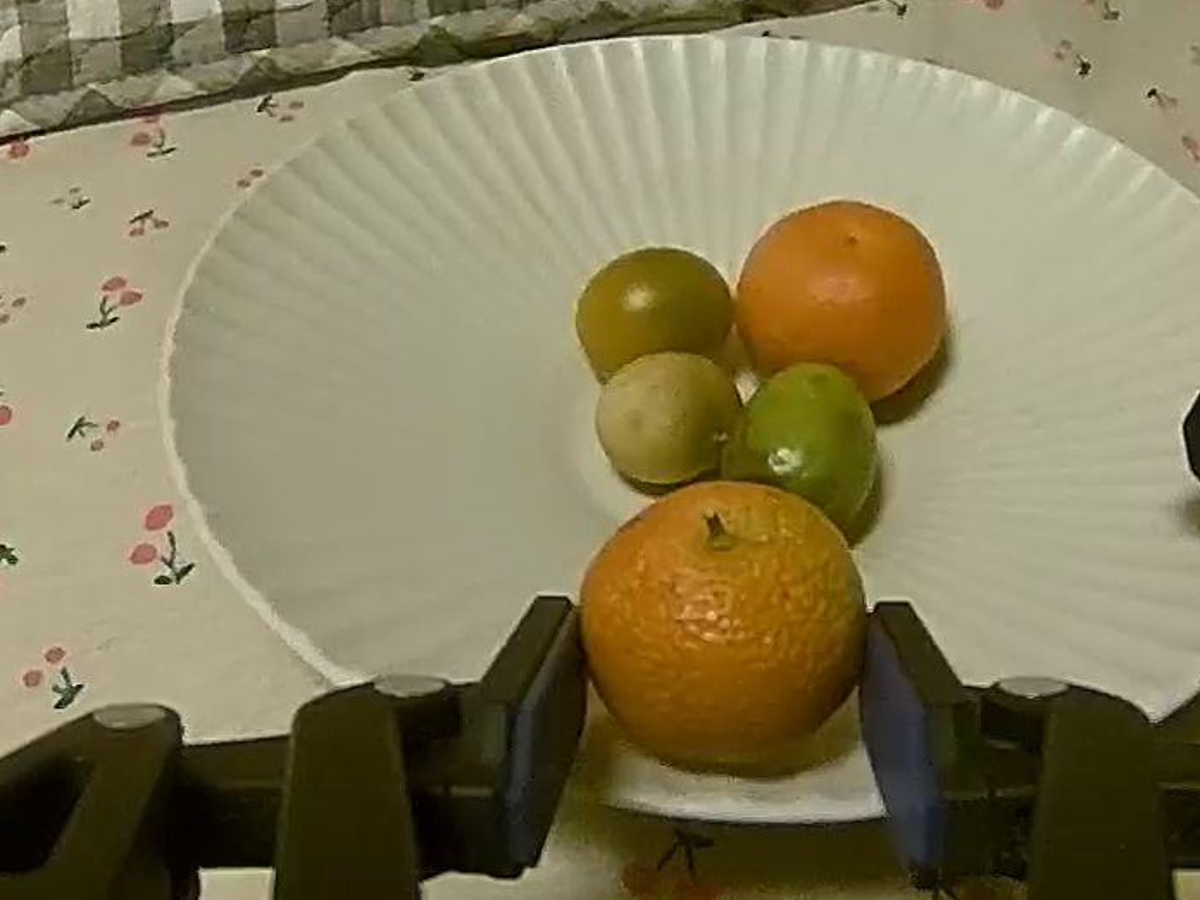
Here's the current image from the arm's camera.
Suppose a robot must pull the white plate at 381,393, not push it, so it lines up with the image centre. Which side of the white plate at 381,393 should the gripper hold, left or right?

right

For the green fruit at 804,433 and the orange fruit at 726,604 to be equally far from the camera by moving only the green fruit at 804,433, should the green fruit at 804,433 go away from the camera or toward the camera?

toward the camera

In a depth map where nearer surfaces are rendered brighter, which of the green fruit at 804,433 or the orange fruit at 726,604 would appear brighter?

the orange fruit

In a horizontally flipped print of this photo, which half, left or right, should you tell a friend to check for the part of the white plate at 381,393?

right

